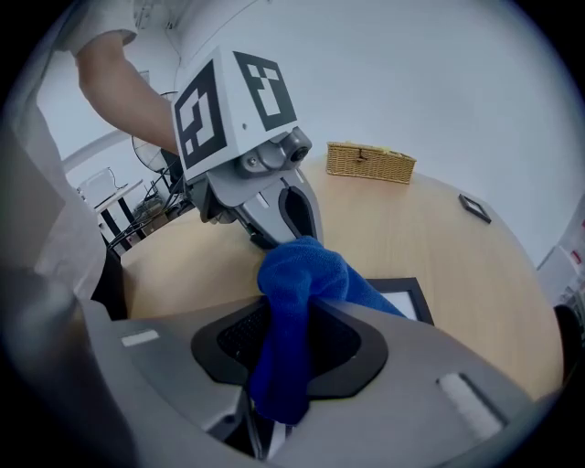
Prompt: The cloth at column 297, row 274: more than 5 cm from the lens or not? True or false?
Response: True

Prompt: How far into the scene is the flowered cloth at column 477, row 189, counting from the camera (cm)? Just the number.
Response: Not in frame

